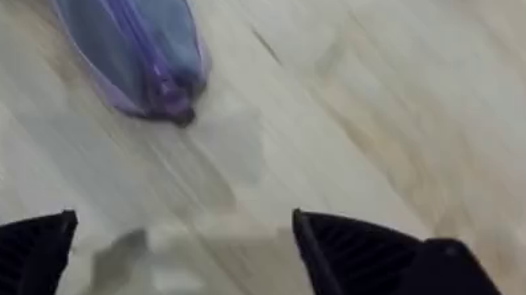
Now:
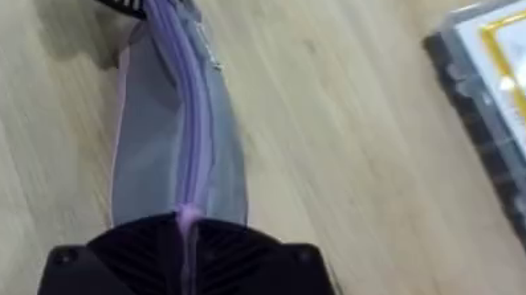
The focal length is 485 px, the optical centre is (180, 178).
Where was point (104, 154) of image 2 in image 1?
[30, 11]
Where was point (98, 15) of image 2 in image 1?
out of view
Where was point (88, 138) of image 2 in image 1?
[11, 2]
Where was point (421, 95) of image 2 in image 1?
out of view
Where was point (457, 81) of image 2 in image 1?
out of view
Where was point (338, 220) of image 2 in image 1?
out of view
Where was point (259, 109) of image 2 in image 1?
out of view
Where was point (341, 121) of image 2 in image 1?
out of view
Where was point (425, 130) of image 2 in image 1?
out of view
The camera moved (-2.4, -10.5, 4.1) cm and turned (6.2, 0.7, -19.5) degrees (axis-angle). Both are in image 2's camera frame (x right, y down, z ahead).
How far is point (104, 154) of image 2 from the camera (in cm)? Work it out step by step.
Match in image 1: (30, 11)
Lens distortion: small
With the camera's turn undone = (30, 11) rotated by (-6.2, -0.7, 19.5) degrees = (83, 27)
Parallax in y = 27 − 154 = -127 px
Pixels from centre = 27 − 178 = -151 px
Depth = (focal length × move down − pixels from centre × move ahead) / parallax = (485 × (-10.5) − (-151) × 4.1) / (-127) = (-5092.5 − (-619.1)) / (-127) = -4473.4 / (-127) = 35.2 cm
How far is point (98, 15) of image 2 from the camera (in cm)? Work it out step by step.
Match in image 1: out of view, so can't triangulate
Depth by eye ≈ 36.8 cm
